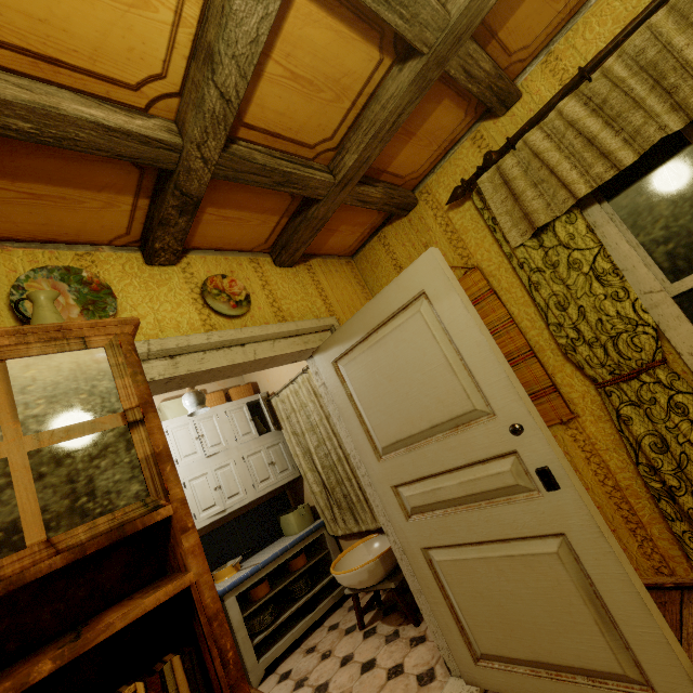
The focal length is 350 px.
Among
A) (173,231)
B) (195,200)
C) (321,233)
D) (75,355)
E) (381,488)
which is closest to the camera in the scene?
(75,355)

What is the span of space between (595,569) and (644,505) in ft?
2.88

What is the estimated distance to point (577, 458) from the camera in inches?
84.0

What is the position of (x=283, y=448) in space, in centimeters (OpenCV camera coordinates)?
(-77, 124, 421)

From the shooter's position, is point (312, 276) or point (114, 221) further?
point (312, 276)

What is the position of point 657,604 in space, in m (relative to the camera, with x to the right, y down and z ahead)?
(1.67, 1.39, 1.86)

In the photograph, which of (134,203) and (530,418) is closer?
(530,418)

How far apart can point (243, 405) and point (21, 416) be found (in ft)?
10.8

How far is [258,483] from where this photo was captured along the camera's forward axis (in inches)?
152

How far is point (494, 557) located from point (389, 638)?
1664 mm

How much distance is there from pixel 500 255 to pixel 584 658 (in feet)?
6.80

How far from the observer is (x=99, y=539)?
0.93 m

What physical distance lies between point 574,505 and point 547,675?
90cm

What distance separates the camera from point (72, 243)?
1713 millimetres

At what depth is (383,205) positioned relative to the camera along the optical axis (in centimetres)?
243

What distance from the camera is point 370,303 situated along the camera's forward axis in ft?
6.45

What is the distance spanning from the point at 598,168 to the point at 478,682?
2.74 metres

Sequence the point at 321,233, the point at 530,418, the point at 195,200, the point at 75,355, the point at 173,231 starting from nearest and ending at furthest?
1. the point at 75,355
2. the point at 530,418
3. the point at 195,200
4. the point at 173,231
5. the point at 321,233

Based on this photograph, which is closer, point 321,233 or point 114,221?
point 114,221

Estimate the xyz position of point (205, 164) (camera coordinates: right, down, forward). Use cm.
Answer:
(-61, -79, 150)

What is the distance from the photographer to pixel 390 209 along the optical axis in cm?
252

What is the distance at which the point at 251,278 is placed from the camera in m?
2.31

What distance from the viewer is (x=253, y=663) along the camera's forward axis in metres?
2.96
